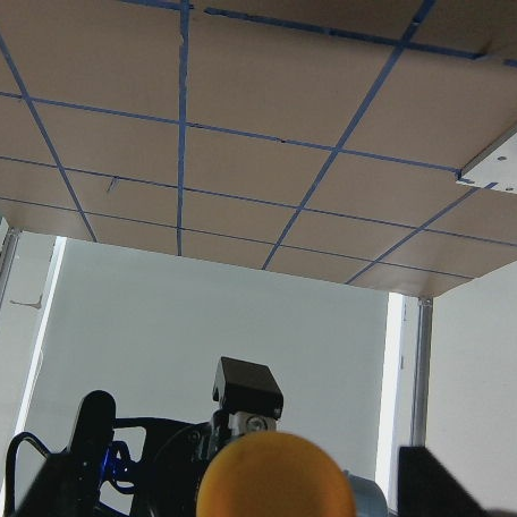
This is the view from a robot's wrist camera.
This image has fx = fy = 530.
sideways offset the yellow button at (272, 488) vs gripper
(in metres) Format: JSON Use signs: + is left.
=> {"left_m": -0.012}
